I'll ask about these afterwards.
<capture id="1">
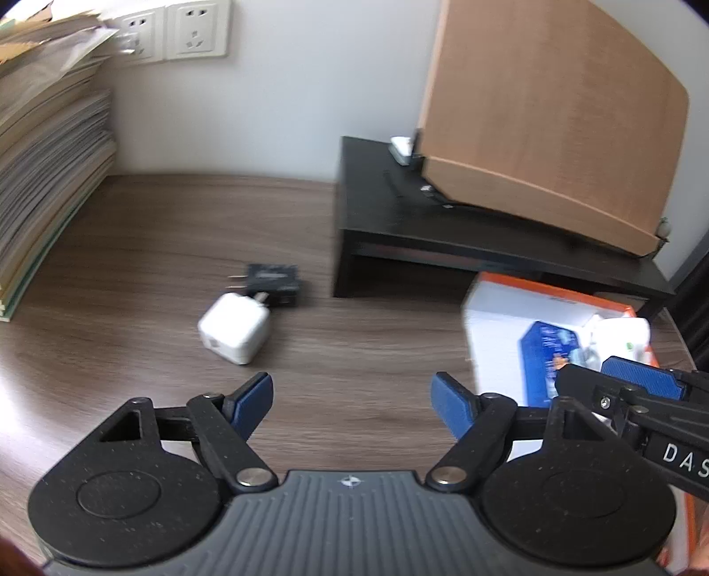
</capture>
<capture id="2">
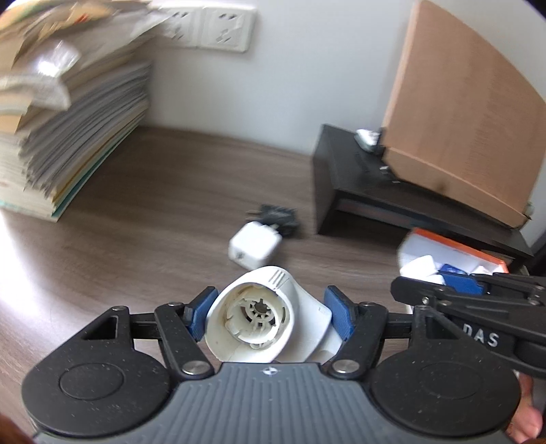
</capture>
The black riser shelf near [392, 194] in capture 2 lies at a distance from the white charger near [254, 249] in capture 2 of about 7 inches.
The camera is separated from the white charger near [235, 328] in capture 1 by 9 inches.
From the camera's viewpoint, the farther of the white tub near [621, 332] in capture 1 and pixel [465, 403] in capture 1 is the white tub near [621, 332] in capture 1.
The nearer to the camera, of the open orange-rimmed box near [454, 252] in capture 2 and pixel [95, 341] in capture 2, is pixel [95, 341] in capture 2.
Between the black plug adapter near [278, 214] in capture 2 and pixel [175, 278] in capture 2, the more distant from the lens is the black plug adapter near [278, 214] in capture 2.
